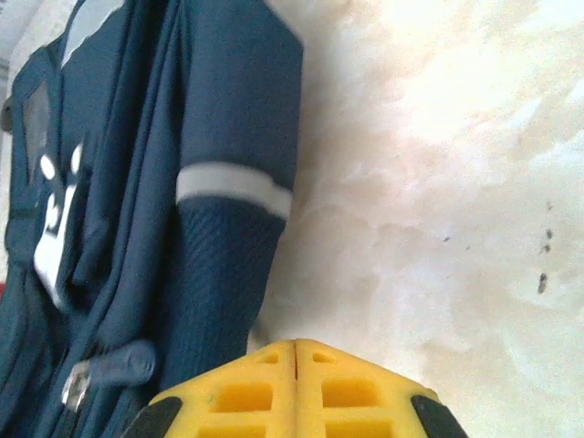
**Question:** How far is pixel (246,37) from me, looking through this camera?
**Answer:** 5.4in

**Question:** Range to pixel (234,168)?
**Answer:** 5.0in

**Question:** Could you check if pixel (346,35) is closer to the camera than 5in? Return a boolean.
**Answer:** False

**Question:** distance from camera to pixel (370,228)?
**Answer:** 6.2in

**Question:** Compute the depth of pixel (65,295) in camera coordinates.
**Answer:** 6.7in

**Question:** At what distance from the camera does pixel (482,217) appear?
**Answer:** 5.1in

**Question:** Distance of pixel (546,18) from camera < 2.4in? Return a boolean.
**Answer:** False

